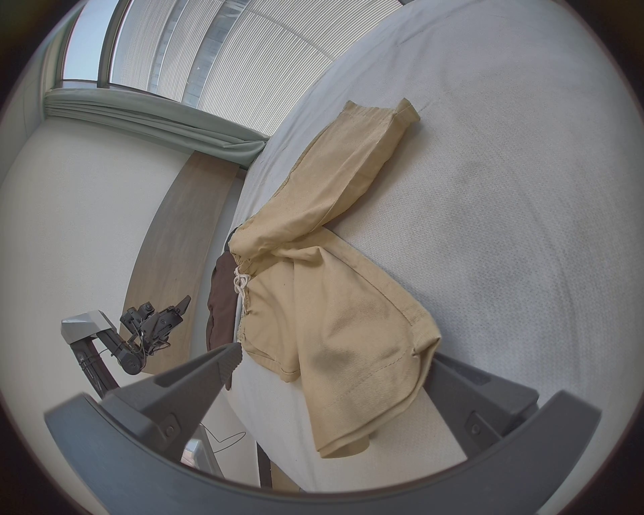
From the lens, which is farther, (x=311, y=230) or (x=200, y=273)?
(x=200, y=273)

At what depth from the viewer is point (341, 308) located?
0.126 meters

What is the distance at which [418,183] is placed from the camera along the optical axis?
13.0 centimetres

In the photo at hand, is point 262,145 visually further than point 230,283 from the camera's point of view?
Yes

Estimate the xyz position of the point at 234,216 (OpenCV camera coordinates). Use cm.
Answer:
(-50.5, -24.4, 93.7)

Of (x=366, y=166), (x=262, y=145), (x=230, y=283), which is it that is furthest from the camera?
(x=262, y=145)

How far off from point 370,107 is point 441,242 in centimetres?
23.6

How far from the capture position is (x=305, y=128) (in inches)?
17.13

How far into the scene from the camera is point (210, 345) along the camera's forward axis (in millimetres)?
473

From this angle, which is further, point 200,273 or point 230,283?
point 200,273

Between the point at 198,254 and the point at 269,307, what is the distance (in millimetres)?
854

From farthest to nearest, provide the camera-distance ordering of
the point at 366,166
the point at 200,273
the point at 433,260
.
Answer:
the point at 200,273, the point at 366,166, the point at 433,260

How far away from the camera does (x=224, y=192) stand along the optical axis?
3.582 feet

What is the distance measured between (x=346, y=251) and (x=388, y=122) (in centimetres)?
13.5

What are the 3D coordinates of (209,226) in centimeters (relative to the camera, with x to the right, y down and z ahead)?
(-70.5, -19.9, 96.7)

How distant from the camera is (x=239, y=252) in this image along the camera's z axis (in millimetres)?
330

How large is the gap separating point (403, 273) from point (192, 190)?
131.5cm

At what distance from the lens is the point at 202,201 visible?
982mm

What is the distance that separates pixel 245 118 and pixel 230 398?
4.954 feet

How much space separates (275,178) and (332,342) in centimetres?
50.5

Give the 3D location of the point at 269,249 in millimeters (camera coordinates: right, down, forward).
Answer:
(-82, -13, 267)

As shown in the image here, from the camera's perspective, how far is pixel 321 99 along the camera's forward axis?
442mm

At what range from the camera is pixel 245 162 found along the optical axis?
3.731 feet
